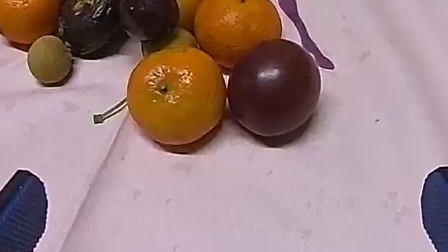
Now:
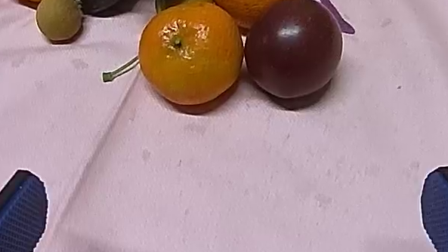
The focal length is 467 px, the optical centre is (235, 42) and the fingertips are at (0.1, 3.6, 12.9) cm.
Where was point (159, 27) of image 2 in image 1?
[144, 73]
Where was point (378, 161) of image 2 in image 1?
[357, 193]
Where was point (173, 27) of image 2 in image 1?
[158, 73]
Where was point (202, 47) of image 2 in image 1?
[186, 92]
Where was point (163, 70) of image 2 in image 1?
[150, 113]
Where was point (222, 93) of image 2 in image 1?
[207, 133]
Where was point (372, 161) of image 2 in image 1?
[351, 193]
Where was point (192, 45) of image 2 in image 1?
[176, 90]
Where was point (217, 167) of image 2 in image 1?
[203, 204]
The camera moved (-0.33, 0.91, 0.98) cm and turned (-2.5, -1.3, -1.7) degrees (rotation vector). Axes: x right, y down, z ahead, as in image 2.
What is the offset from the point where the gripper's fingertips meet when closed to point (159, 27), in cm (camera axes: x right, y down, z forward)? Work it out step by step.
Match in image 1: (144, 73)
Lens distortion: small
With the camera's turn undone = (144, 73) rotated by (2.5, 1.3, 1.7) degrees = (155, 50)
Parallax in y = 50 - 27 = 23 px
Pixels from centre = 50 - 42 = 8 px
Depth = (focal length · move down - pixels from centre · move ahead) / parallax = (467 · 0.91 - 8 · 0.98) / 23 = (424.97 - 7.84) / 23 = 417.13 / 23 = 18.1 cm
Right of the camera = (x - centre x) · depth / focal length = (159 - 235) · 18.1 / 467 = -2.9 cm
Down from the camera = (y - centre y) · depth / focal length = (27 - 42) · 18.1 / 467 = -0.6 cm
Offset = (right, down, depth) - fingertips = (-2.9, -0.6, 18.1) - (0.1, 3.6, 12.9) = (-3.0, -4.2, 5.2) cm
Between the fingers? no
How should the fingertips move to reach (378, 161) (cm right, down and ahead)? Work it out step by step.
Match in image 1: (357, 193)
Lens distortion: large, but it has little effect on this depth
With the camera's turn undone = (357, 193) rotated by (2.5, 1.3, 1.7) degrees = (362, 175)
Parallax in x = 362 - 378 = -16 px
Pixels from centre = 362 - 235 = 127 px
Depth = (focal length · move right - pixels from centre · move ahead) / parallax = (467 · (-0.33) - 127 · 0.98) / (-16) = (-154.11 - 124.46) / (-16) = -278.57 / (-16) = 17.4 cm
Right of the camera ≈ 5.6 cm
Down from the camera ≈ 4.7 cm
Offset = (right, down, depth) - fingertips = (5.6, 4.7, 17.4) - (0.1, 3.6, 12.9) = (5.5, 1.1, 4.5) cm
Between the fingers? no
